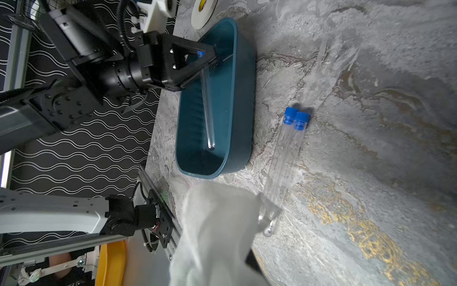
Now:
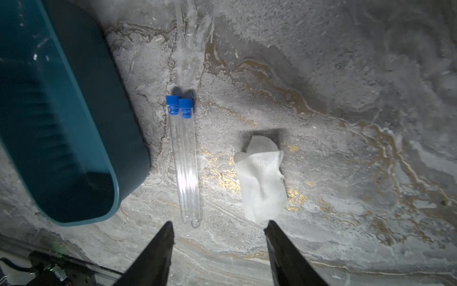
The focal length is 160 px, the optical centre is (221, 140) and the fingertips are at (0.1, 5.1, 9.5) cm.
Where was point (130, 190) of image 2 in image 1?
[225, 173]
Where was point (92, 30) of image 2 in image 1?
[252, 56]
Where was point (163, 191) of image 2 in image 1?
[249, 188]
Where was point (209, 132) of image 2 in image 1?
[316, 150]
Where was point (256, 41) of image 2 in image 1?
[409, 71]
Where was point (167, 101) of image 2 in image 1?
[286, 112]
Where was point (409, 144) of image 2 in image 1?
out of view
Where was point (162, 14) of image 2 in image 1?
[308, 47]
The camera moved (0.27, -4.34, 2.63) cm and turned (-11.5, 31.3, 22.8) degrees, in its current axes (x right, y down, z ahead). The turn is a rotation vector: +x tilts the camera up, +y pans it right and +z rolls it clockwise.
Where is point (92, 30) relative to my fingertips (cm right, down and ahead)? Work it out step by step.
In image 1: (252, 56)
Lens distortion: small, but non-square pixels can throw off triangulation
Estimated depth ≈ 18.3 cm
Right of the camera ≈ -14.8 cm
Down from the camera ≈ -11.8 cm
Offset = (right, down, depth) - fingertips = (-14.8, -11.8, 18.3) - (0.1, 5.1, 9.5) = (-14.9, -16.9, 8.8) cm
Between the fingers? no
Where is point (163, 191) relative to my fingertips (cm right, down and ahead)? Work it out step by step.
In image 1: (249, 188)
Lens distortion: small
Corrected for the turn = (249, 188) rotated by (11.5, -31.3, -22.8) degrees = (172, 159)
Shift in y = 159 - 191 = -32 px
Pixels from centre = 159 - 140 = 19 px
Depth = (focal length × move down - pixels from centre × move ahead) / shift = (160 × (-4.34) - 19 × 2.63) / (-32) = (-694.4 - 49.97) / (-32) = -744.37 / (-32) = 23.3 cm
Right of the camera ≈ -8.4 cm
Down from the camera ≈ 7.0 cm
Offset = (right, down, depth) - fingertips = (-8.4, 7.0, 23.3) - (0.1, 5.1, 9.5) = (-8.5, 1.9, 13.8) cm
Between the fingers? no
